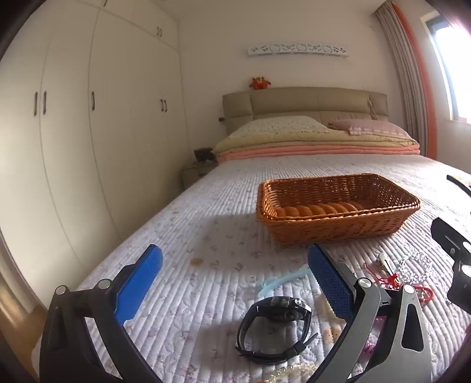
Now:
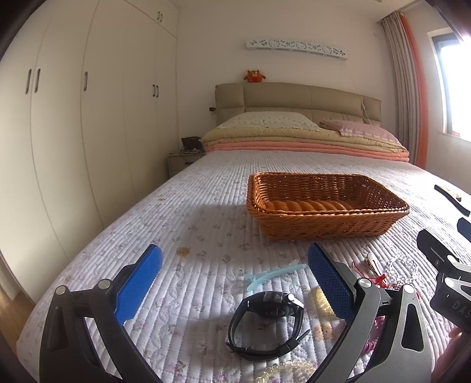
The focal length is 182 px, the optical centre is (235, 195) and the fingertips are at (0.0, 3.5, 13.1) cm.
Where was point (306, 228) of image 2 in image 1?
[316, 232]
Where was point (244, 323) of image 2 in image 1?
[254, 328]
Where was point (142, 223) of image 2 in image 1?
[157, 236]
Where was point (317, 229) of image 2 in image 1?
[327, 233]
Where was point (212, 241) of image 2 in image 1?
[225, 250]
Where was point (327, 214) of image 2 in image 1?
[335, 216]
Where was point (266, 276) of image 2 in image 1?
[277, 282]
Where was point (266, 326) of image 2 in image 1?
[276, 330]
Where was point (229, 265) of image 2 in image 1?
[241, 272]
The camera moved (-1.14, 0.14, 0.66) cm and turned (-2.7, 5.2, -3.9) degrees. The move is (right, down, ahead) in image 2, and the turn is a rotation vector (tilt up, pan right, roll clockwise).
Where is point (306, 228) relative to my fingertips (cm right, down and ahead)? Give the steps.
In image 1: (316, 232)
Lens distortion: too large to triangulate
Depth ≈ 23.4 cm
Right of the camera ≈ 9.8 cm
Down from the camera ≈ 4.6 cm
Offset = (right, down, depth) - fingertips = (9.8, 4.6, 23.4) - (0.0, 3.5, 13.1) = (9.8, 1.1, 10.3) cm
Is that point where the fingertips would close? no
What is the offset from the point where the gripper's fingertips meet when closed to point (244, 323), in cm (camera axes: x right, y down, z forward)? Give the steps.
In image 1: (254, 328)
Lens distortion: noticeable, but triangulation still works here
With the camera's turn undone = (254, 328) rotated by (2.7, -5.2, 3.9) degrees = (229, 315)
Disparity in x = 229 - 244 = -15 px
Pixels from centre = 229 - 235 = -6 px
Depth = (focal length * move right - pixels from centre * move ahead) / disparity = (182 * (-1.14) - (-6) * 0.66) / (-15) = (-207.48 - (-3.96)) / (-15) = -203.52 / (-15) = 13.6 cm
Right of the camera ≈ 0.8 cm
Down from the camera ≈ 11.8 cm
Offset = (right, down, depth) - fingertips = (0.8, 11.8, 13.6) - (0.0, 3.5, 13.1) = (0.8, 8.3, 0.5) cm
Is that point where the fingertips would close? no
